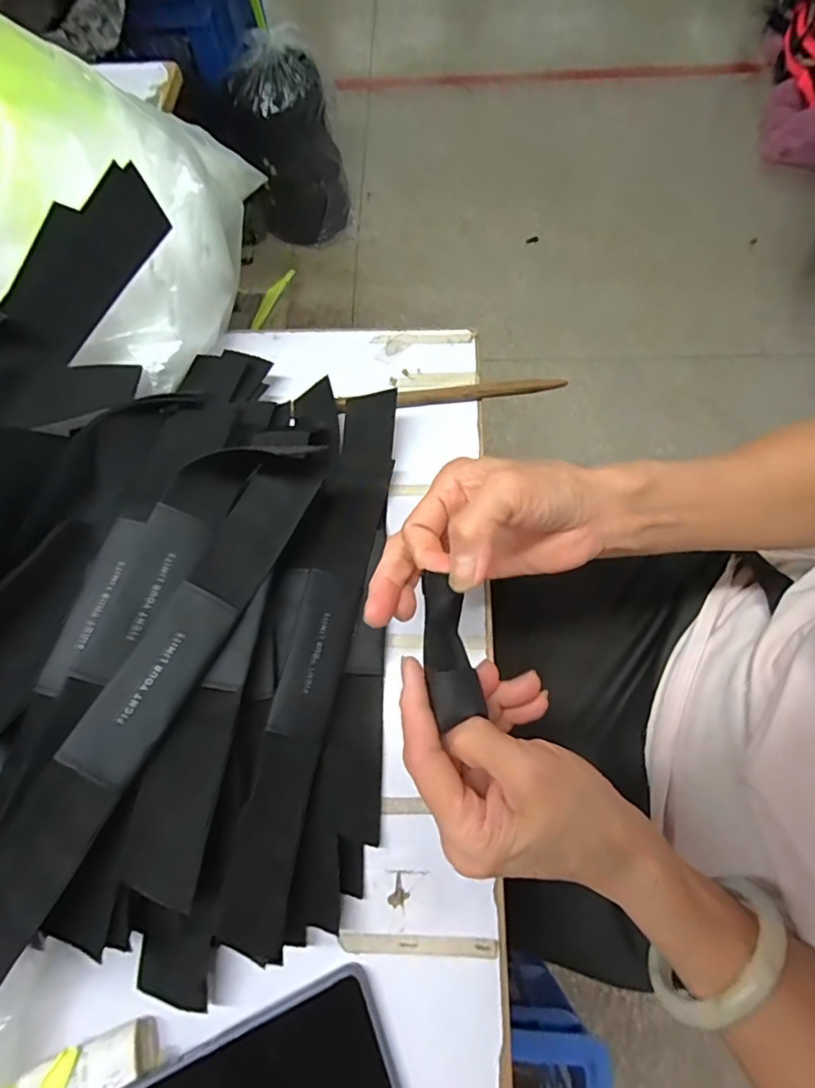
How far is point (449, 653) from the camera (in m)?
0.24
